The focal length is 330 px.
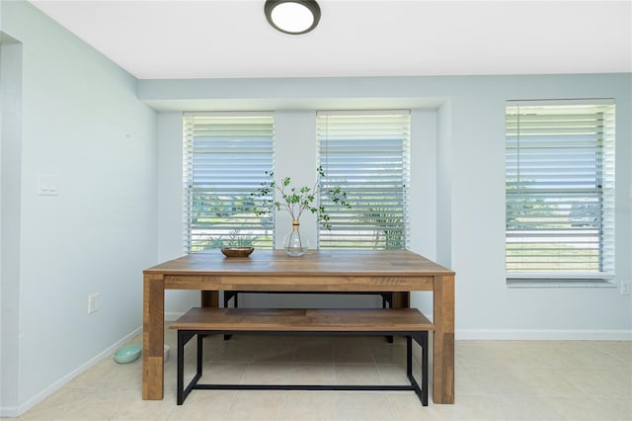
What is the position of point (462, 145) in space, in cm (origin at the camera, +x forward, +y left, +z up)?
(288, -129, 57)

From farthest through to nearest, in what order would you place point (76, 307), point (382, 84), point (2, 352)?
point (382, 84) > point (76, 307) > point (2, 352)

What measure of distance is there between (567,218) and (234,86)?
3.20m

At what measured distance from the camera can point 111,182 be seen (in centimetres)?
257

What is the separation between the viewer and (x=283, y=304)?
3227 mm

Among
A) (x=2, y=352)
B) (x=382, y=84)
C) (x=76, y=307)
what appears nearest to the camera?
(x=2, y=352)

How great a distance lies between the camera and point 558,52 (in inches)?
96.8

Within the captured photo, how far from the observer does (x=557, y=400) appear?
75.9 inches

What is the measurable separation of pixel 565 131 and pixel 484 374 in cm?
224

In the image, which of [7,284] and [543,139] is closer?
[7,284]

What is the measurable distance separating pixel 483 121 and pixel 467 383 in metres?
2.10

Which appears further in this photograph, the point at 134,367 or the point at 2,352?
the point at 134,367

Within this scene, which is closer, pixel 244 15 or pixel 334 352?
pixel 244 15

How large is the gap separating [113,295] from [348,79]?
262 cm

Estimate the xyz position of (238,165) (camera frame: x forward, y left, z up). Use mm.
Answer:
(3277, 772, 448)

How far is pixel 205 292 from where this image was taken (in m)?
2.55

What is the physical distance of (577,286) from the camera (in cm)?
287

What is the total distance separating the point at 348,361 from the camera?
7.87ft

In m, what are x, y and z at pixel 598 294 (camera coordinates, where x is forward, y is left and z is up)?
(2.87, -2.47, -0.74)

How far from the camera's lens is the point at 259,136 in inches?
129

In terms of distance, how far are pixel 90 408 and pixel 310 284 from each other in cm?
142

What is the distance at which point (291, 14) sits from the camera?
190 cm

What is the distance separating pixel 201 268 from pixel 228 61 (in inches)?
64.6
